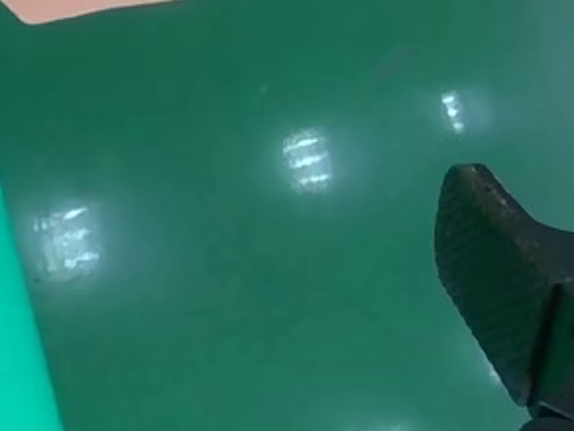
(1) Can you tell how far the spot at (116, 392) is from the camera?
Solution: I'd say 0.58m.
(2) Looking from the camera, how much further away is the spot at (187, 369) than the spot at (63, 337)?
Solution: It's 0.09m farther away.
(3) What's the length of the vector from the spot at (116, 392) to the spot at (187, 282)?
Solution: Roughly 0.11m.
(4) Estimate the camera's range to the spot at (46, 0).
Solution: I'd say 0.47m.
(5) I need to know: is the spot at (187, 282) over 1m from the camera?
Solution: no
(6) How much is the distance from the spot at (195, 398) to the spot at (63, 337)?
Solution: 0.13m
(7) What's the range from the camera to the spot at (179, 412)?
Solution: Somewhere near 0.63m.
